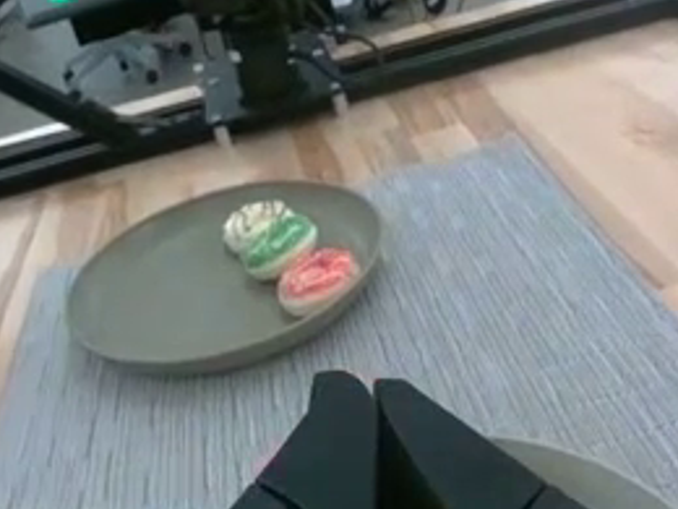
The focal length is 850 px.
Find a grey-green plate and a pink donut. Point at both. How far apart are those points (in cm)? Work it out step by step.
Grey-green plate: at (173, 314), depth ≈ 50.6 cm
Pink donut: at (319, 280), depth ≈ 46.4 cm
Difference across the image ≈ 8.8 cm
Depth difference = 50.6 − 46.4 = 4.2 cm
Total distance = √(difference across the image² + depth difference²) = √(8.8² + 4.2²) = 9.8 cm
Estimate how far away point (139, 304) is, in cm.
52.0
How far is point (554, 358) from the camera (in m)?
0.402
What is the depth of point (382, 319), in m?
0.462
